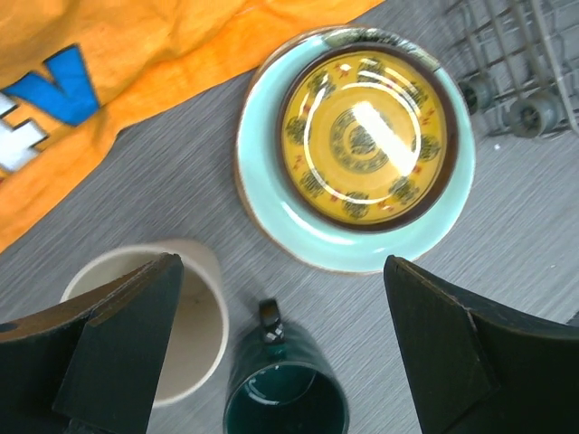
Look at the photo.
nearer item, the surface at column 198, row 89 vs the surface at column 130, row 33 ... The surface at column 130, row 33
the surface at column 476, row 208 depth ... 0.339 m
the surface at column 439, row 131 depth from viewpoint ... 0.296 m
farther target (the surface at column 216, row 255, the surface at column 545, row 116) ... The surface at column 216, row 255
distance camera to the surface at column 383, row 136 ... 0.296 m
direct distance the surface at column 198, row 89–the surface at column 383, row 136 ... 0.159 m
